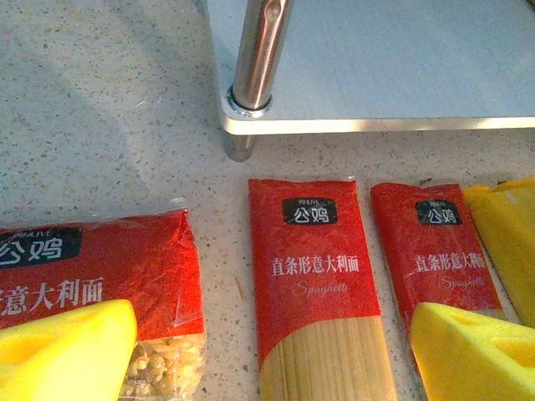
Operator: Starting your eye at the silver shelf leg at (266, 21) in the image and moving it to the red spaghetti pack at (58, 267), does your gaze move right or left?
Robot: Left.
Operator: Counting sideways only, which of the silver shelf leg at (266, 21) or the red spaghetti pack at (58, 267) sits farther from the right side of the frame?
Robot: The red spaghetti pack.
